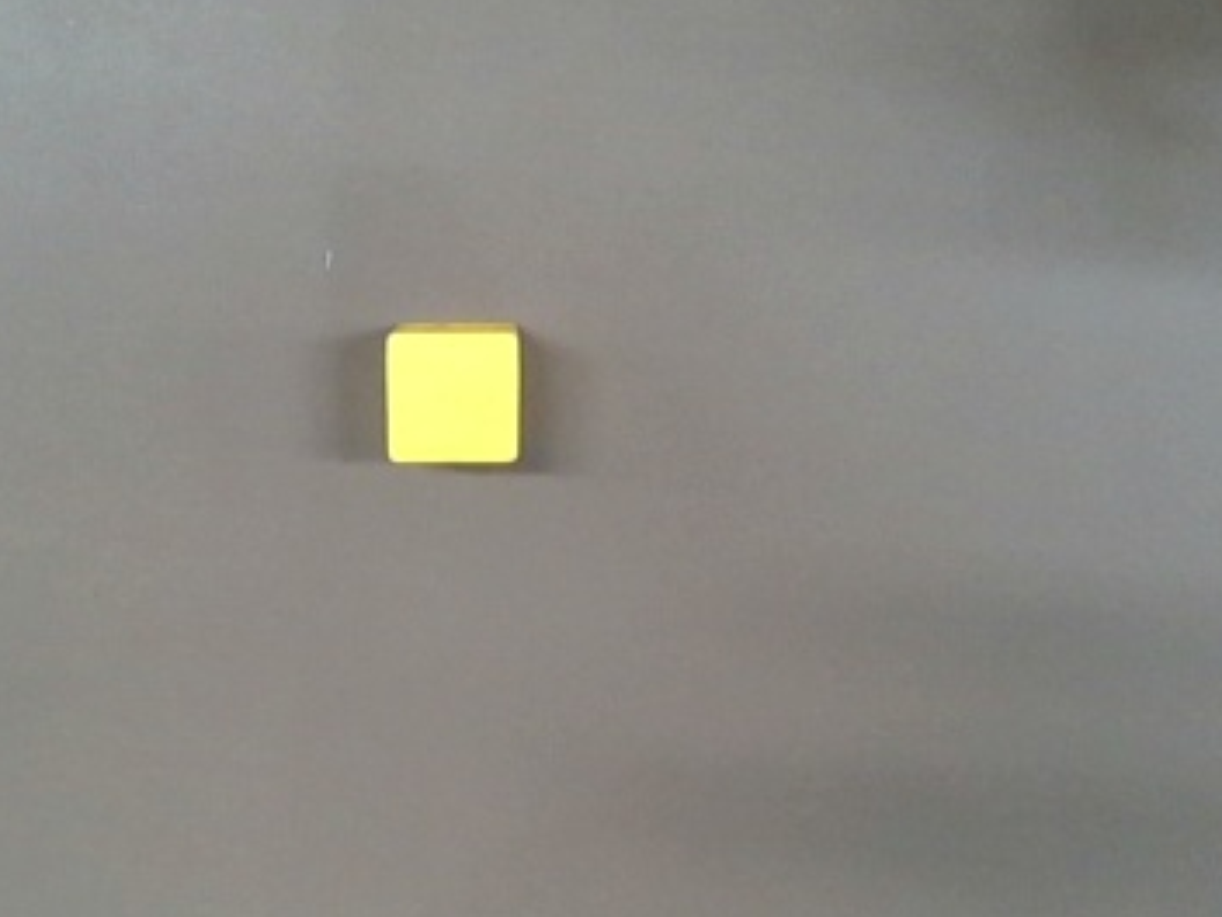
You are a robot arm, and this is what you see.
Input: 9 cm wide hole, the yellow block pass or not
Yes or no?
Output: yes
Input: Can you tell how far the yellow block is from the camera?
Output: 48.7 cm
